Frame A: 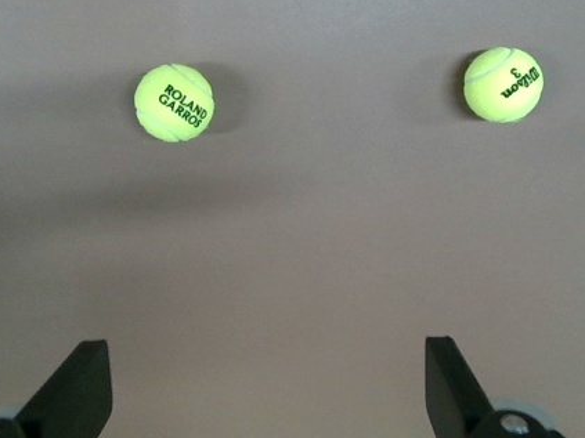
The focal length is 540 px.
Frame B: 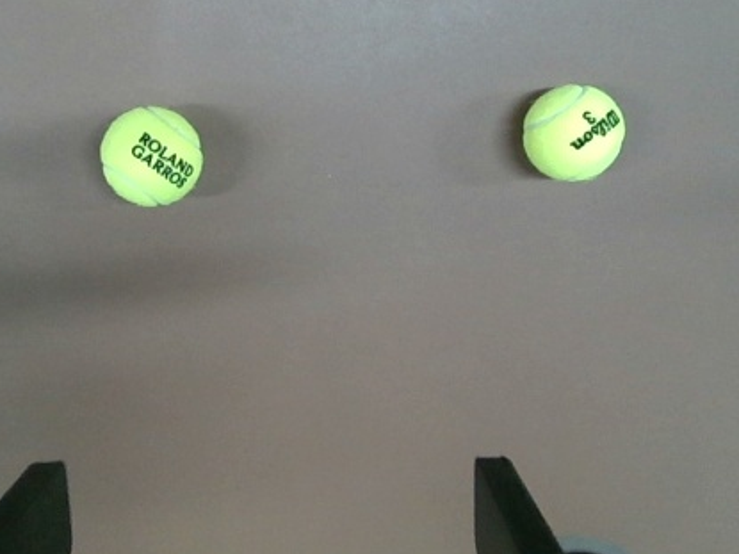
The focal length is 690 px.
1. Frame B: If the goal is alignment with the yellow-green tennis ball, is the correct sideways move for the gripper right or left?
Left
